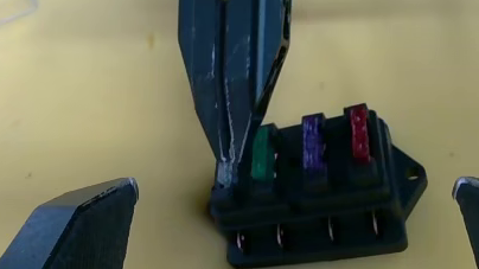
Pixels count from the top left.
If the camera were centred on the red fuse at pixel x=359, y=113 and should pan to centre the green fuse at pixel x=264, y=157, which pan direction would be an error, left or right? Right.
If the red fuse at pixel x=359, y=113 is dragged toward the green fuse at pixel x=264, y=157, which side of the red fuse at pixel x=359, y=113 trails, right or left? Right.
